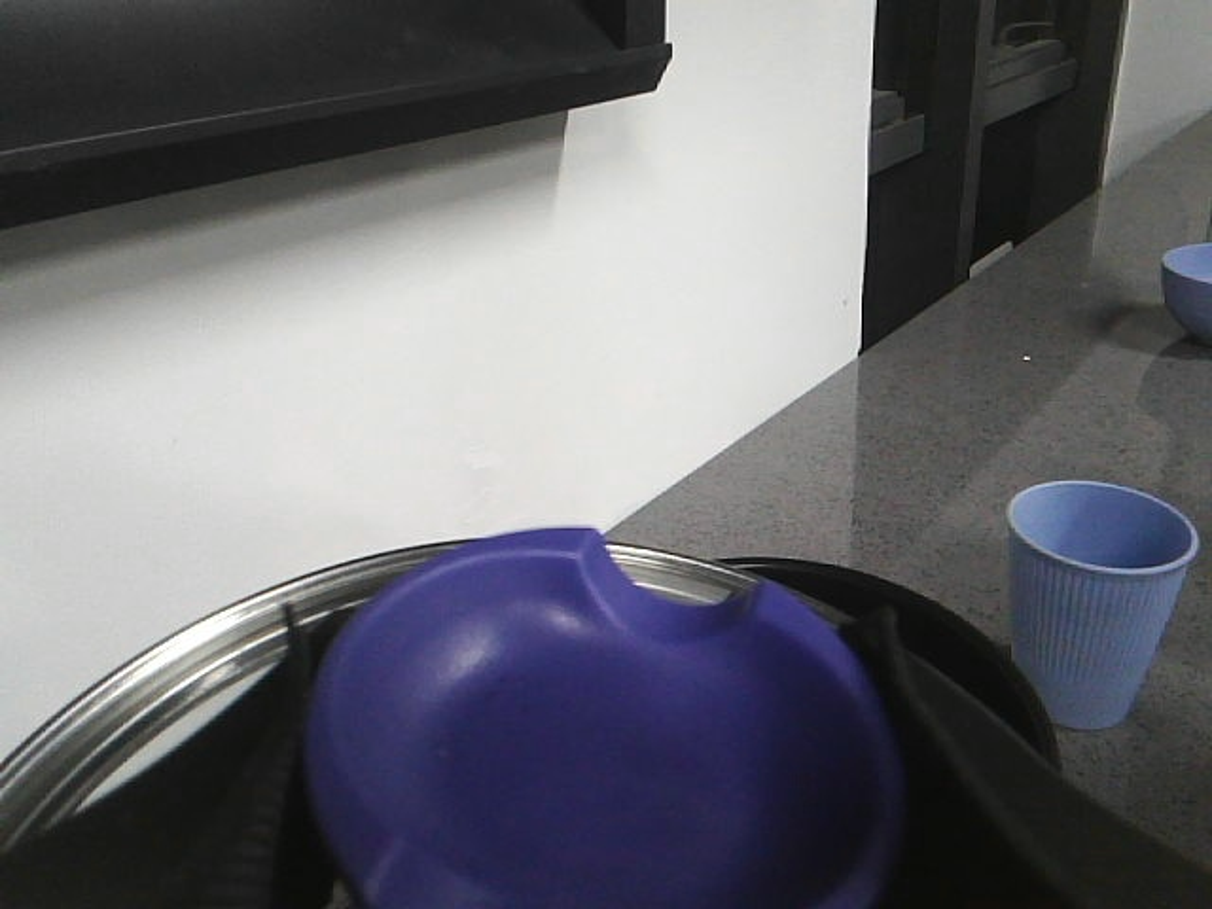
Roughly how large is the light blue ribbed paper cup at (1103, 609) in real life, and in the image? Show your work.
Physical size ≈ 12.2 cm
Opposite edges: (1103, 483), (1103, 728)
Size in the image = 728 - 483 = 245 px
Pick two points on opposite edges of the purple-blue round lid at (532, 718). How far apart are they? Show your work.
Physical size ≈ 5.2 cm
Opposite edges: (309, 718), (885, 718)
Size in the image = 885 - 309 = 576 px
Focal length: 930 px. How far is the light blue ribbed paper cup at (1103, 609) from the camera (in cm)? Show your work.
Distance = focal length × physical size / size in the image = 930 × 12.2 / 245 = 46.3 cm
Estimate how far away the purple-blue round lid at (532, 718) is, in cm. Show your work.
Distance = focal length × physical size / size in the image = 930 × 5.2 / 576 = 8.4 cm
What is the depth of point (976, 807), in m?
0.07
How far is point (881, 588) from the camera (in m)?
0.36
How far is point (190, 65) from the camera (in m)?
0.32
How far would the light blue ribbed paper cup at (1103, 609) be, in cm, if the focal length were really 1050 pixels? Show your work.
Distance = focal length × physical size / size in the image = 1050 × 12.2 / 245 = 52.3 cm
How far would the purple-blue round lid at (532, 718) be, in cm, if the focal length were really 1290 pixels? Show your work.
Distance = focal length × physical size / size in the image = 1290 × 5.2 / 576 = 11.6 cm
